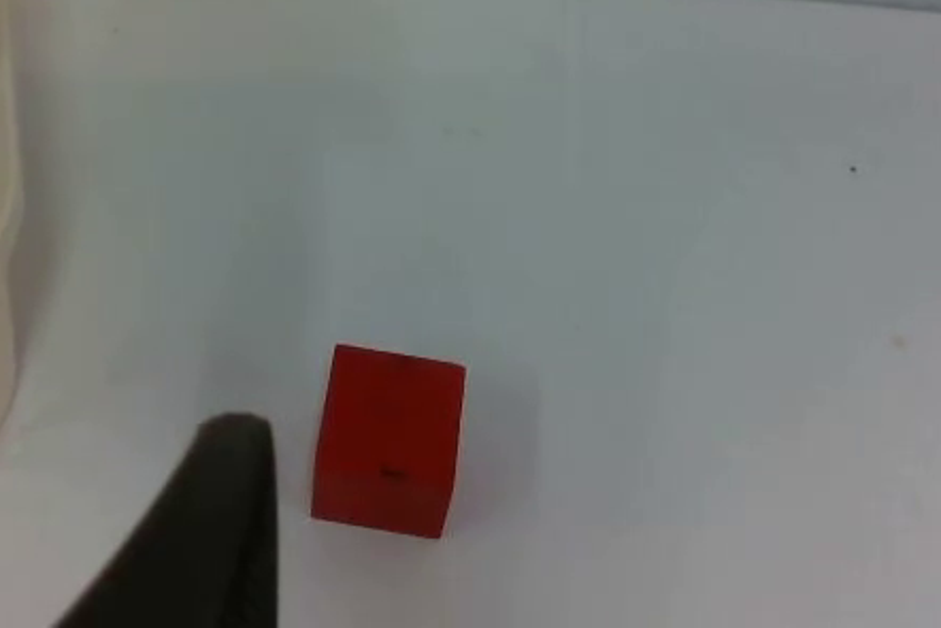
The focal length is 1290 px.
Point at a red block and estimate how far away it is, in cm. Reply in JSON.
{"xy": [390, 439], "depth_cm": 46.3}
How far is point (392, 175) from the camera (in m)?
0.603
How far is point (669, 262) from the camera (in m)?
0.580
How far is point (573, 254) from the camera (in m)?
0.580
